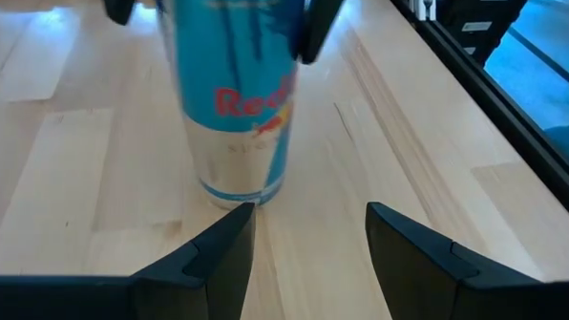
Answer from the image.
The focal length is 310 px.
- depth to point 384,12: 0.34m
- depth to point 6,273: 0.15m
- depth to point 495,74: 1.68m
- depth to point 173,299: 0.04m
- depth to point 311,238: 0.17m
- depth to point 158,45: 0.27m
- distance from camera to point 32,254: 0.15m
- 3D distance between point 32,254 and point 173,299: 0.16m
